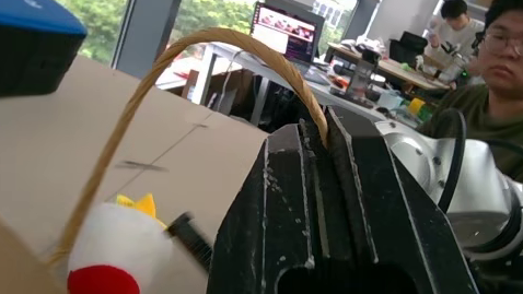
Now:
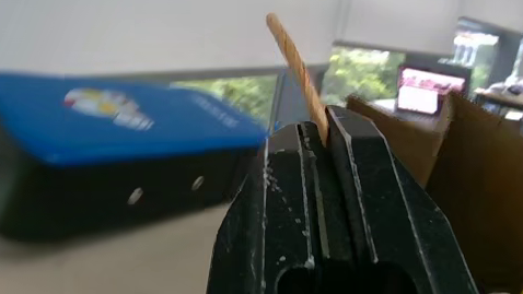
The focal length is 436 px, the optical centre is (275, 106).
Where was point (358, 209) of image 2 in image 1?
on the gripper
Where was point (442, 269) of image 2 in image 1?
on the gripper
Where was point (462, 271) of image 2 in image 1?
on the gripper
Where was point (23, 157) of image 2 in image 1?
out of view
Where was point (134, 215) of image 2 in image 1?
out of view
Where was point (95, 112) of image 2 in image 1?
out of view
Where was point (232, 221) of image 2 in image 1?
on the gripper
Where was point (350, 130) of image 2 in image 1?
on the gripper
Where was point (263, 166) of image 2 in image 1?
on the gripper
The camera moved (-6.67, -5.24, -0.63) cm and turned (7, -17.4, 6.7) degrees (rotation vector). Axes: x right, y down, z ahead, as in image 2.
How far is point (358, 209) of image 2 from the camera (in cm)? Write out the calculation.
In image 1: it moves with the camera, so can't triangulate
Depth ≈ 6.2 cm
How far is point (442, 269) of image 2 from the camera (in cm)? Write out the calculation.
In image 1: it moves with the camera, so can't triangulate
Depth ≈ 5.7 cm
